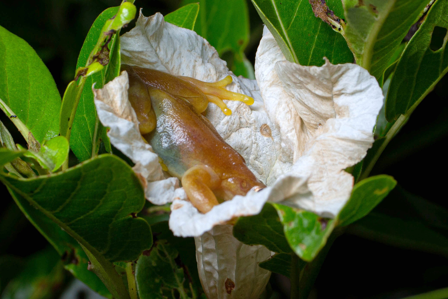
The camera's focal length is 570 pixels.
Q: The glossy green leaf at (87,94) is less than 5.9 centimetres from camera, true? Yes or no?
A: no
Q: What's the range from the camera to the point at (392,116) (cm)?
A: 11.7
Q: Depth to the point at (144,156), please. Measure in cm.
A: 9.3
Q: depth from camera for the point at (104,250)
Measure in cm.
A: 10.5
